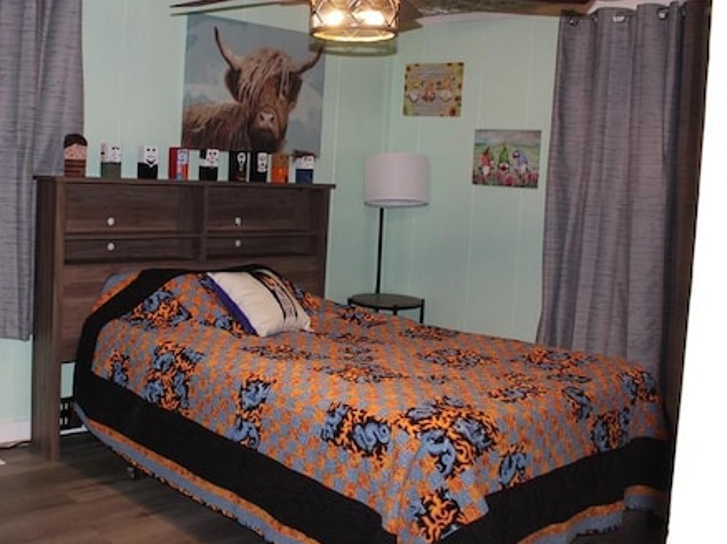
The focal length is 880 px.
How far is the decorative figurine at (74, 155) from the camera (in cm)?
410.2
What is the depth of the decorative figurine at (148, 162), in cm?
443.0
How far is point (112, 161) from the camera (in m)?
4.293
